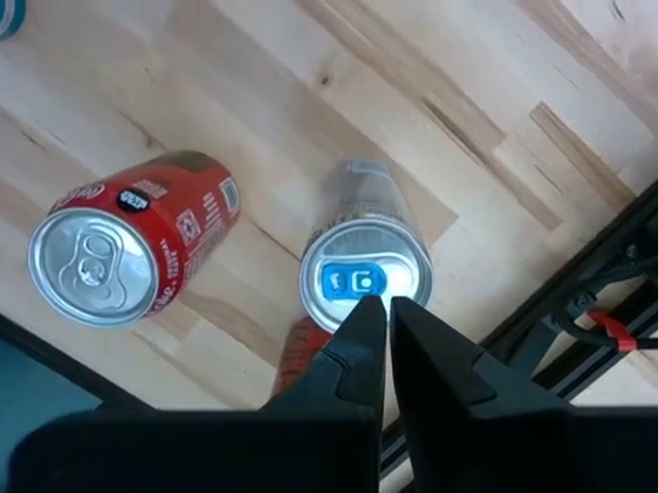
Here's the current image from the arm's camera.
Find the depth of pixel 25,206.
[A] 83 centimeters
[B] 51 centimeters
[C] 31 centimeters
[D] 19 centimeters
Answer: C
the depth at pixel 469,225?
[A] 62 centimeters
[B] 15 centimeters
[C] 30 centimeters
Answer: C
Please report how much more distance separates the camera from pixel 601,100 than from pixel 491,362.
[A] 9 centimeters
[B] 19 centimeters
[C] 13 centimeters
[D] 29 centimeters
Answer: B
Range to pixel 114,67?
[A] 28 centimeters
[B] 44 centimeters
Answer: A
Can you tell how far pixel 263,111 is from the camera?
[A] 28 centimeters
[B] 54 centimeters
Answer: A
